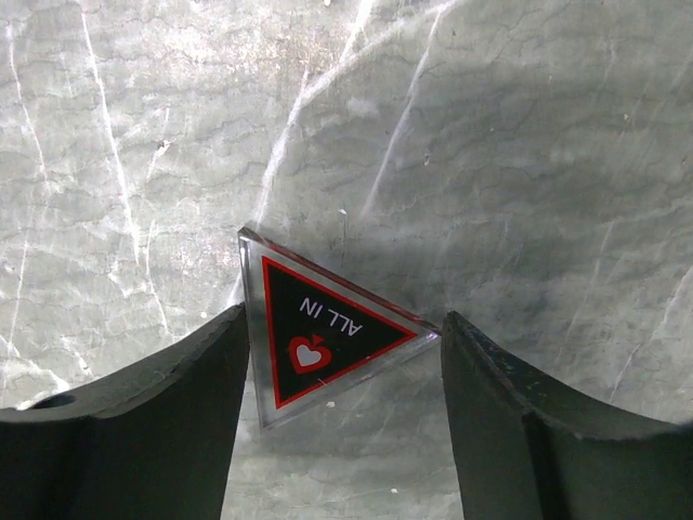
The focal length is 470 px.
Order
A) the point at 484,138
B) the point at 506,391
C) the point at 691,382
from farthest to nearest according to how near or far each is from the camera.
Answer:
1. the point at 691,382
2. the point at 484,138
3. the point at 506,391

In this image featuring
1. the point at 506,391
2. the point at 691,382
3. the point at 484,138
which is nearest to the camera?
the point at 506,391

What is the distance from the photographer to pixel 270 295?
15.1 centimetres

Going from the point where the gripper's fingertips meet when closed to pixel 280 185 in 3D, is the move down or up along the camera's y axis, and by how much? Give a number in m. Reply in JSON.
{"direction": "up", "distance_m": 0.041}

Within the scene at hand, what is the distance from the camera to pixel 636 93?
12.8 centimetres

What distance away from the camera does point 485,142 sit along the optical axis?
13.4cm

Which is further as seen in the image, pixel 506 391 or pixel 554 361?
pixel 554 361

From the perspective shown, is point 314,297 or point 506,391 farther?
point 314,297

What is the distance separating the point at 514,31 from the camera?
4.92 inches

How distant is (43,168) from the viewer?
0.143m

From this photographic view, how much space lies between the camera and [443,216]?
141mm

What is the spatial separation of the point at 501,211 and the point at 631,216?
0.131 ft

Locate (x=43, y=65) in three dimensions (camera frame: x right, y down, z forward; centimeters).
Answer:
(-8.5, -5.5, 13.4)

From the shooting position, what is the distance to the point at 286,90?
133 mm

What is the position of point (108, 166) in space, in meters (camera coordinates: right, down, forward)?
(-0.071, -0.028, 0.142)

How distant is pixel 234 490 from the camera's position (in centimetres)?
17.7

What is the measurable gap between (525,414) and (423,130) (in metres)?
0.086

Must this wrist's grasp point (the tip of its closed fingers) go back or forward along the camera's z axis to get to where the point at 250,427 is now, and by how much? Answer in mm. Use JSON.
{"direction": "forward", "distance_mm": 19}

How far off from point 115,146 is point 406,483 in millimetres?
151

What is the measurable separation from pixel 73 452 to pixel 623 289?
151 mm

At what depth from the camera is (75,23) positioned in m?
0.130

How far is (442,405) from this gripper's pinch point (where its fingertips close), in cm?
4.8

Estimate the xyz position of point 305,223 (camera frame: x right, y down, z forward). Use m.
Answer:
(-0.012, -0.011, 0.144)

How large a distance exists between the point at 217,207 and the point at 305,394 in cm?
7.0

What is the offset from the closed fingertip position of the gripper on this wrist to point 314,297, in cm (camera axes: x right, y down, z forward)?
(-1.1, -0.6, 0.1)

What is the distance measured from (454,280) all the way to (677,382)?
0.088 meters
